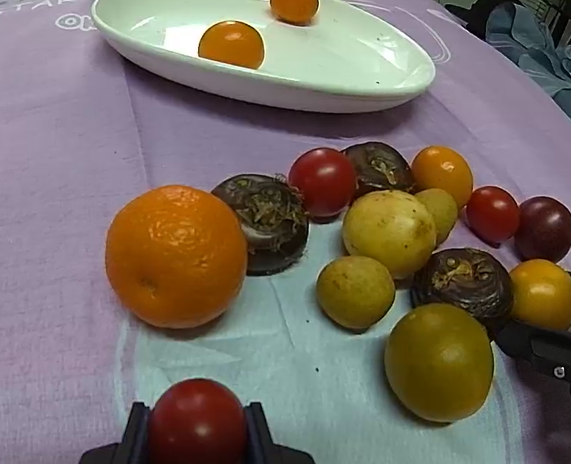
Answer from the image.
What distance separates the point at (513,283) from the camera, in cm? Roughly 16.9 centimeters.
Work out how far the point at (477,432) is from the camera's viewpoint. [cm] The depth is 14.1 centimeters.
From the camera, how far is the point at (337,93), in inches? 8.6 inches.
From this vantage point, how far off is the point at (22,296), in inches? Roughly 5.1 inches from the viewpoint.
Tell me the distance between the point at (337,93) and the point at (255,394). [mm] It comes to 157 millimeters.
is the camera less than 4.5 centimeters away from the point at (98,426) no
